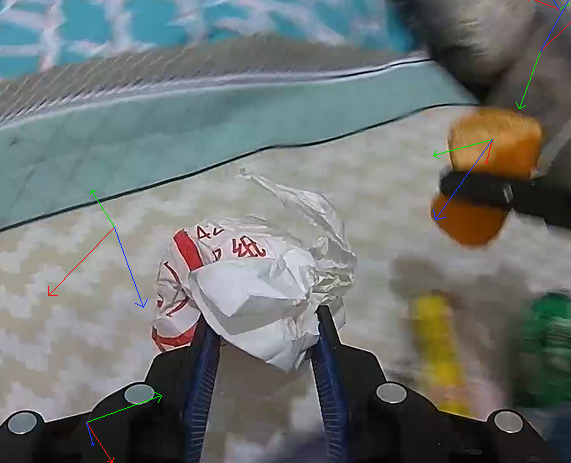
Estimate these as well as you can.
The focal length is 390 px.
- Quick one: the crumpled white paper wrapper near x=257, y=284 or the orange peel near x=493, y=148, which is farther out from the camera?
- The orange peel is deeper.
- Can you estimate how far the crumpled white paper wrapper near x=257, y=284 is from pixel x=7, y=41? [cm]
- Best guess: 43.6 cm.
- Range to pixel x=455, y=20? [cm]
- Its depth is about 49.5 cm.
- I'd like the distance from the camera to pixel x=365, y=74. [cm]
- I'd say 42.8 cm.
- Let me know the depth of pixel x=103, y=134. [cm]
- Roughly 27.2 cm.
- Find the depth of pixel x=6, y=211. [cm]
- 22.4 cm.
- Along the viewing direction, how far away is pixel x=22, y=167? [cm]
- Approximately 23.6 cm.
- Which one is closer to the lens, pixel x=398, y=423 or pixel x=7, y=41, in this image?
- I'd say pixel x=398, y=423.
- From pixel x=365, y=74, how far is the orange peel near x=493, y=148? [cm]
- Estimated: 28.6 cm.
